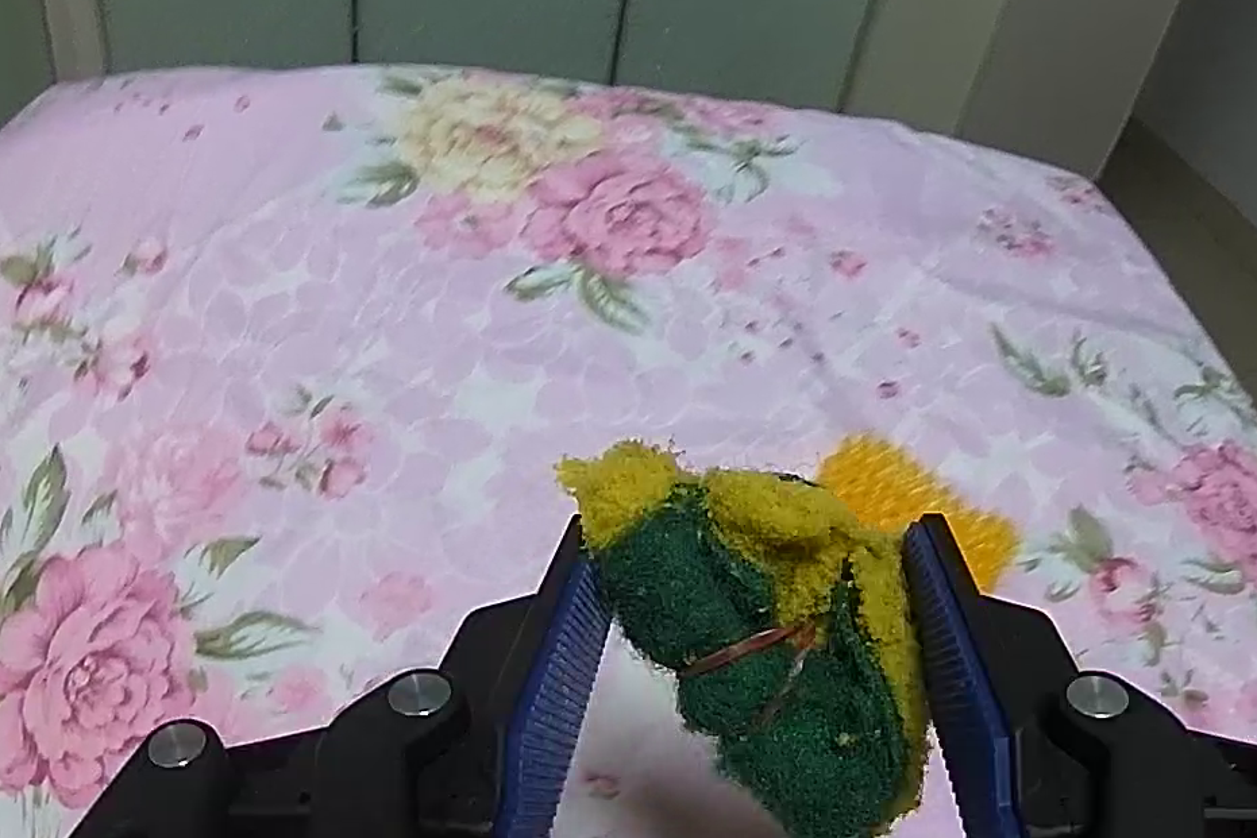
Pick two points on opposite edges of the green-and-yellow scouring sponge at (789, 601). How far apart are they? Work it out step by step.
Physical size ~ 3.5 cm
Edge pixels: (678, 678), (887, 534)
Apparent size = sqrt((887 - 678)**2 + (678 - 534)**2) = 254 px
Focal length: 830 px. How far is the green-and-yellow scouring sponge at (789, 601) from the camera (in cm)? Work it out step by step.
Depth = focal length * physical size / apparent size = 830 * 3.5 / 254 = 11.4 cm
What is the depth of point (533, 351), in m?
0.288
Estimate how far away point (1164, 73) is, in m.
2.249
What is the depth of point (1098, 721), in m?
0.069
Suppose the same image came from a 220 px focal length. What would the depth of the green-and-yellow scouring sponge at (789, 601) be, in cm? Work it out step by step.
Depth = focal length * physical size / apparent size = 220 * 3.5 / 254 = 3.0 cm
